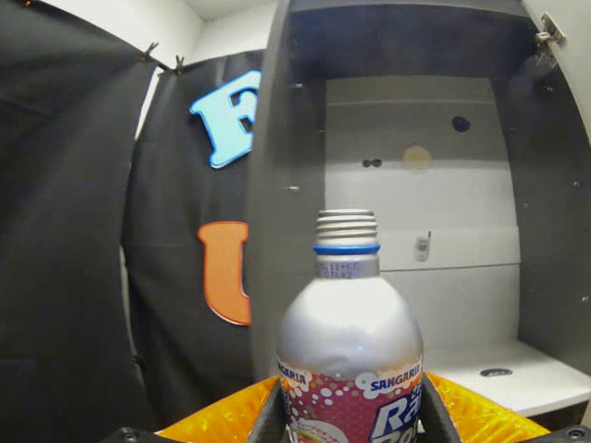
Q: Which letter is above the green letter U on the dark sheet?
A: The U is orange rather than green, and the letter above it is an F.
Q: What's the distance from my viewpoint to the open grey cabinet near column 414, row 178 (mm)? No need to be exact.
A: That's 498 millimetres.
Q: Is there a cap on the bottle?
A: No, there isn't.
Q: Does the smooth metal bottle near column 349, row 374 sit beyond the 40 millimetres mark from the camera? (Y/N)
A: Y
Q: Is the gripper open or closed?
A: The gripper looks closed around a bottle.
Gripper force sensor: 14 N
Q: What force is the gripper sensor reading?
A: The gripper force sensor reads 14 N.
